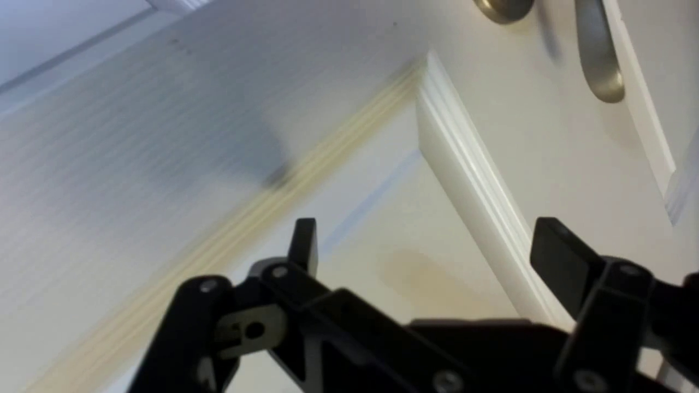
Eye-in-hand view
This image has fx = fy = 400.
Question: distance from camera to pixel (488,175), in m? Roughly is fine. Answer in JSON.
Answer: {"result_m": 0.25}

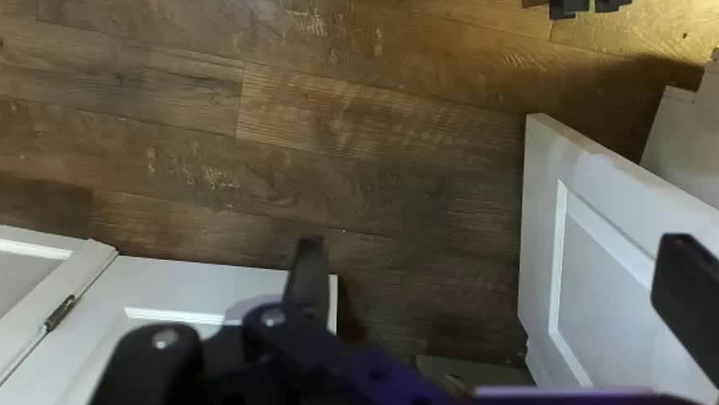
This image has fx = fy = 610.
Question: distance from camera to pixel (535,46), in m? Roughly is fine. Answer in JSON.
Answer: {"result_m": 1.15}

